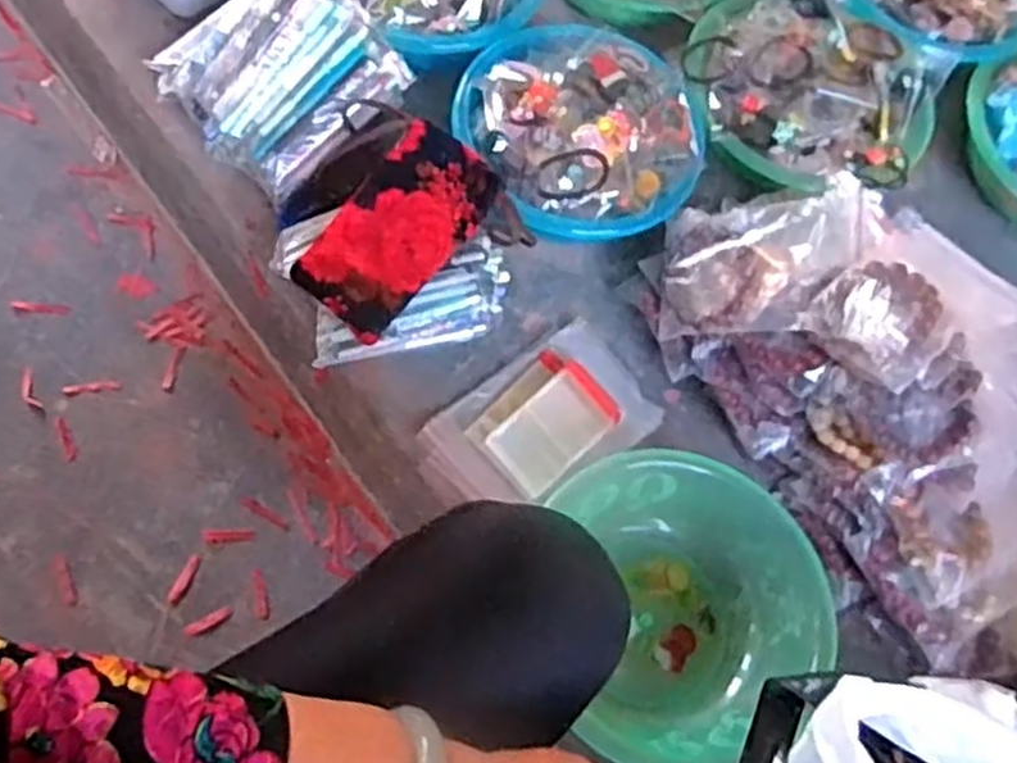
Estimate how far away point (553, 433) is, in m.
0.762
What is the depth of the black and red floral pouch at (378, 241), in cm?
74.9
